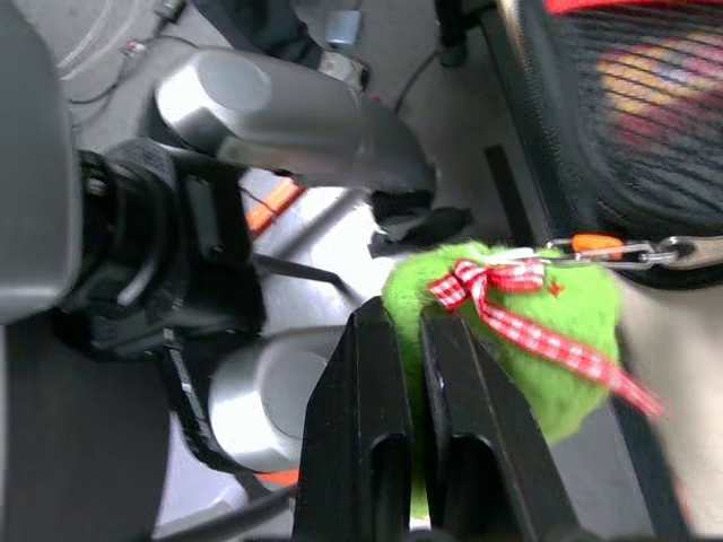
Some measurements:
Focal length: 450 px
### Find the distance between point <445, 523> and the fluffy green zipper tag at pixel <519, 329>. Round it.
Around 4 cm, point to point.

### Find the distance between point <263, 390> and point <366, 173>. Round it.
Around 27 cm, point to point.

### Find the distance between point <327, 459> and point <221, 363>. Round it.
Around 25 cm, point to point.

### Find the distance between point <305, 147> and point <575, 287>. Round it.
Around 31 cm, point to point.

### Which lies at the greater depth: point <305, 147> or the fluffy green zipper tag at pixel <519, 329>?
Point <305, 147> is further away.

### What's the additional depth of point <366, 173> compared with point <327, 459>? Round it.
Looks like 41 cm.

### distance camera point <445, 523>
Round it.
About 7 cm.

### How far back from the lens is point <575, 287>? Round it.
It's roughly 10 cm from the lens.

